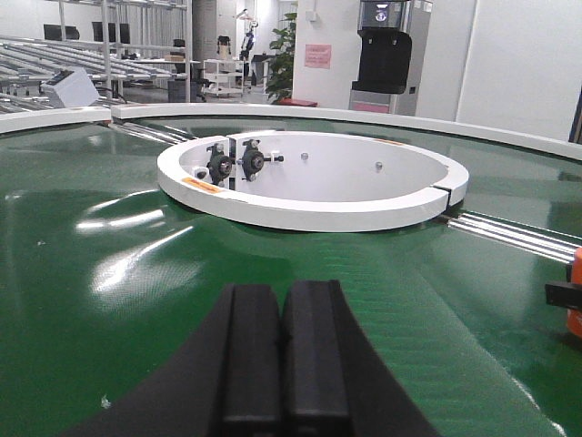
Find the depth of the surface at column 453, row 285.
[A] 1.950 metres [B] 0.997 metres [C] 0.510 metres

[C]

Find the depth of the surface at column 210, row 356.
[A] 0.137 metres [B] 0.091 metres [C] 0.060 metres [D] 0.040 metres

[B]

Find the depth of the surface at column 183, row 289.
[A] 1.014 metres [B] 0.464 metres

[B]

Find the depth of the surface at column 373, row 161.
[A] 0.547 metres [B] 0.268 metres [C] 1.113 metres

[C]

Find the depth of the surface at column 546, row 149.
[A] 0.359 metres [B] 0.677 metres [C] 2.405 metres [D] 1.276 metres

[D]

